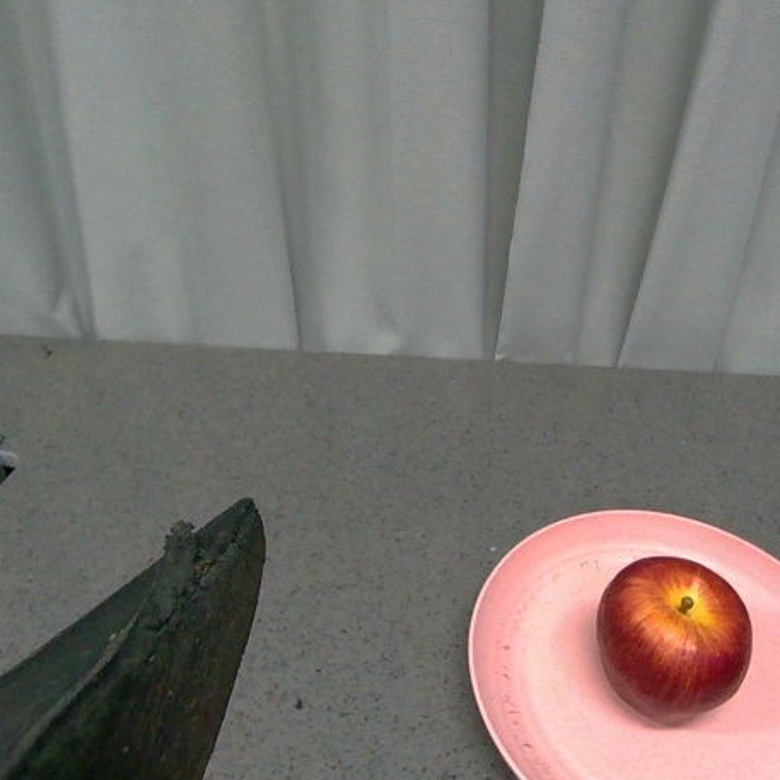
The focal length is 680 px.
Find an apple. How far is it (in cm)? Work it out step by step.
Location: (675, 628)
Edges: (674, 557), (674, 721)
Apparent size = 721 - 557 = 164 px
Actual size ~ 8.2 cm
Distance from the camera = focal length * actual size / apparent size = 680 * 8.2 / 164 = 34.0 cm
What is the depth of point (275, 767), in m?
0.342
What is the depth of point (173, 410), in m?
0.590
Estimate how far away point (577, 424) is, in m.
0.611
